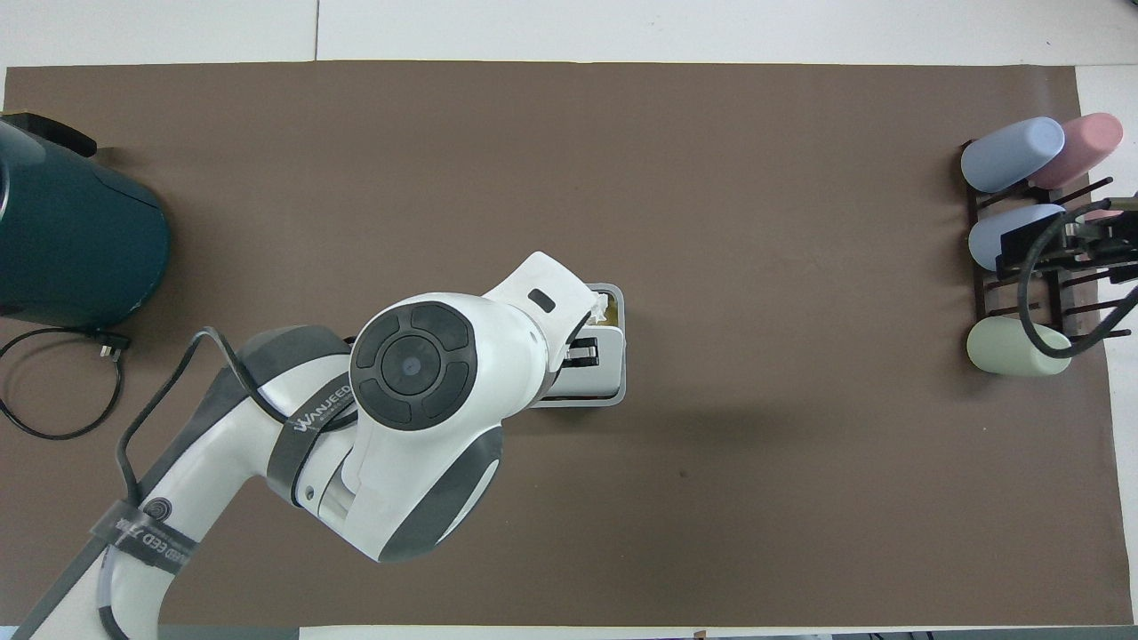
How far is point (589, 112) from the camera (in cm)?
88.8
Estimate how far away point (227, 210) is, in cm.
87.8
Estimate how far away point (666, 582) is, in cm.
81.6
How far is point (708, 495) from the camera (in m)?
0.835
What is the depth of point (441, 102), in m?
0.890
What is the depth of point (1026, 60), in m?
0.900
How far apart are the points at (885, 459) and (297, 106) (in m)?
0.972
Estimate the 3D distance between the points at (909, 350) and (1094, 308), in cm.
25.8
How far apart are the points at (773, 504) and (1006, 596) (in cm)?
32.7
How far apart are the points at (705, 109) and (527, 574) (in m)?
0.700
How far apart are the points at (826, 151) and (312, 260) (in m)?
0.755
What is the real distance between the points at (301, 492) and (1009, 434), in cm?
90.4
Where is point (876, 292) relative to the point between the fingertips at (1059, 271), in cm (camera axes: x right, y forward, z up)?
2.5, 34.9, -0.1
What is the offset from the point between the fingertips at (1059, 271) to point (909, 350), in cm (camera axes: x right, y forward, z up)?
6.9, 34.4, -8.3
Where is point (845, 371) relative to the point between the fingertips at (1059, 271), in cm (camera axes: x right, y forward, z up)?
-2.0, 34.4, -11.1
